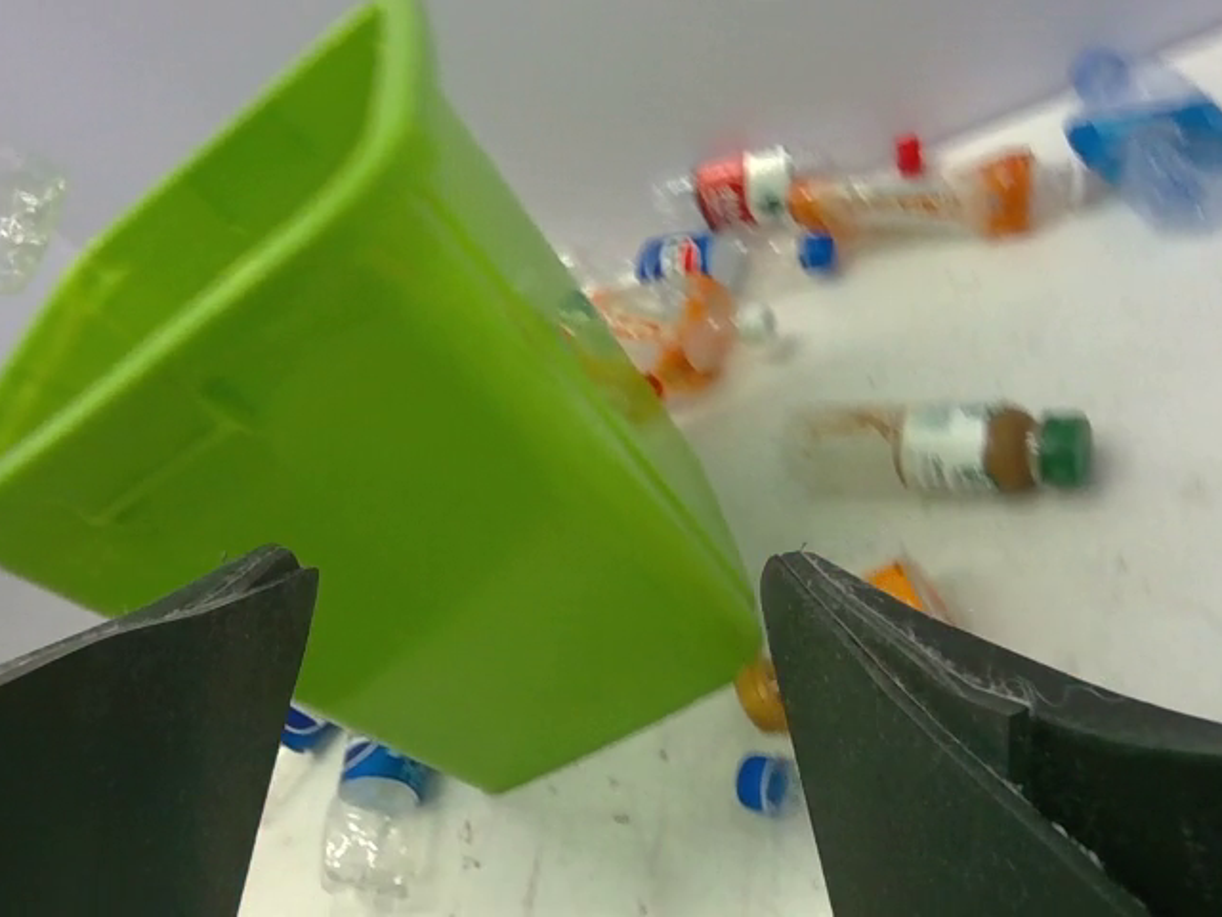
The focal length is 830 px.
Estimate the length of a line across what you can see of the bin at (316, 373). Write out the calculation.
Physical size ≈ 41.0 cm
Edge pixels: (115, 227), (450, 772)
Size in pixels = √((450 - 115)² + (772 - 227)²) = 640 px
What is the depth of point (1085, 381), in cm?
49.3
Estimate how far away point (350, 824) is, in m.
0.560
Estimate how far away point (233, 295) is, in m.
0.269
